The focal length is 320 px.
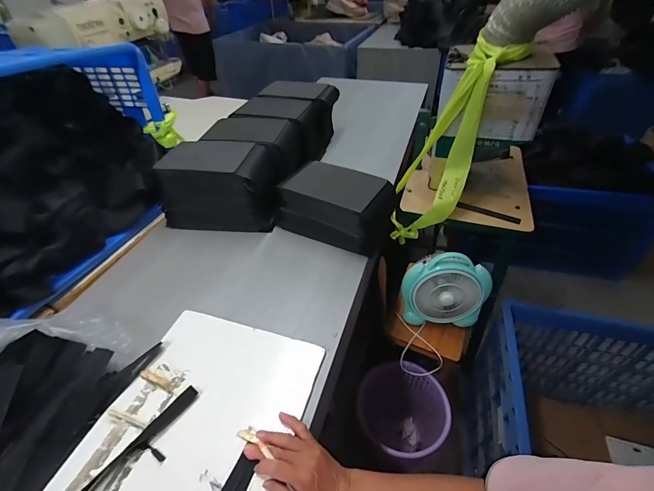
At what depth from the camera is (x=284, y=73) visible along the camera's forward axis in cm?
245.8

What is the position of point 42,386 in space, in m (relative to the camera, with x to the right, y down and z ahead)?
(-0.465, 0.230, 0.520)

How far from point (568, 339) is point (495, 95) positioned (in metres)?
0.759

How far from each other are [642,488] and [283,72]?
2.763 m

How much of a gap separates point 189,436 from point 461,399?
1044 millimetres

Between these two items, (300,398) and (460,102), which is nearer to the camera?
(300,398)

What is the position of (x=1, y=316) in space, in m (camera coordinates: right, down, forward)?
(-0.622, 0.136, 0.609)

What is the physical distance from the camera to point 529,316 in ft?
3.304

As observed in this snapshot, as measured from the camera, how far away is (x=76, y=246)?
2.480 ft

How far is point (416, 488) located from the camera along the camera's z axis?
1.404ft

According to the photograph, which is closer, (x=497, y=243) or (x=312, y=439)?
(x=312, y=439)

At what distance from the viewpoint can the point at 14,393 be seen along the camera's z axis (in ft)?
1.655

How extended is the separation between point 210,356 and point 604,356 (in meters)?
1.147

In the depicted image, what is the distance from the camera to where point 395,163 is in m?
1.111

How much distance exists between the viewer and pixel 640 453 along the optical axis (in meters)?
1.055

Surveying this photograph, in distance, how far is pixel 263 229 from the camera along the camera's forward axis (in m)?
0.836

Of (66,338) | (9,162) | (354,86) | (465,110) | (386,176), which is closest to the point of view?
(66,338)

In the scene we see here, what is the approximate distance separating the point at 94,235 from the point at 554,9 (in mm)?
1135

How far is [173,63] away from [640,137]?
7.510ft

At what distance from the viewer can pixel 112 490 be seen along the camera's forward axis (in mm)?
450

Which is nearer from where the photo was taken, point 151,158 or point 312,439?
point 312,439

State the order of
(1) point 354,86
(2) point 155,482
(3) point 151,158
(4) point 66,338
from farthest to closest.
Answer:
1. (1) point 354,86
2. (3) point 151,158
3. (4) point 66,338
4. (2) point 155,482

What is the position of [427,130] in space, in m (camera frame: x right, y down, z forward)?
(0.289, -0.333, 0.920)
